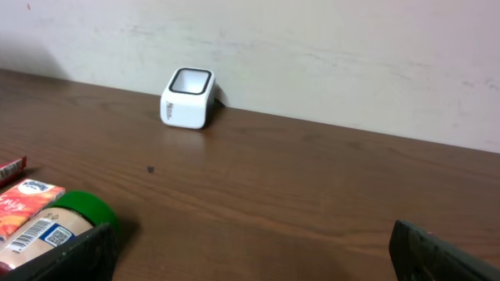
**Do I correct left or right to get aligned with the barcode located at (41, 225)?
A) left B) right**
A

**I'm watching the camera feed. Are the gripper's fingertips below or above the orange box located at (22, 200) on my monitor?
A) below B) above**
A

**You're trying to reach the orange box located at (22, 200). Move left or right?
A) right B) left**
B

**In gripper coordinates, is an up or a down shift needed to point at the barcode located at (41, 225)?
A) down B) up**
A

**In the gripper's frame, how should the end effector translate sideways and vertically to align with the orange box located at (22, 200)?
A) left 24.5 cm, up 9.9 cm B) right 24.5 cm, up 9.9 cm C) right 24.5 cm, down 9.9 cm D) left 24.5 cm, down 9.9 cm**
D

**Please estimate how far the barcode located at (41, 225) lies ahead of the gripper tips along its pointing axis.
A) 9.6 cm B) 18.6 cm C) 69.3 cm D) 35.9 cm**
A

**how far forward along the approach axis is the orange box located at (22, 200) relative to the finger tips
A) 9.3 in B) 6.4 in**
B

